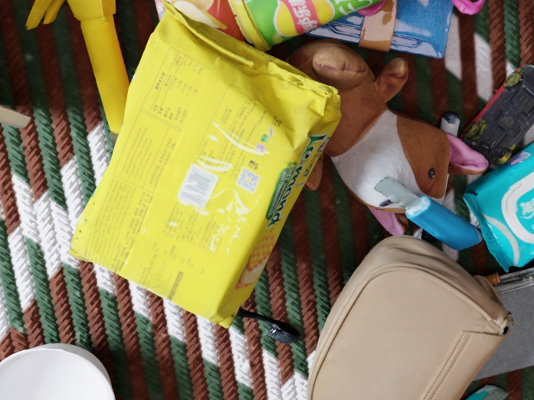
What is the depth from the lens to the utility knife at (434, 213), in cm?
61.3
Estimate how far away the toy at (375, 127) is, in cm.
61.7
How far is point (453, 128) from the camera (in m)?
0.675
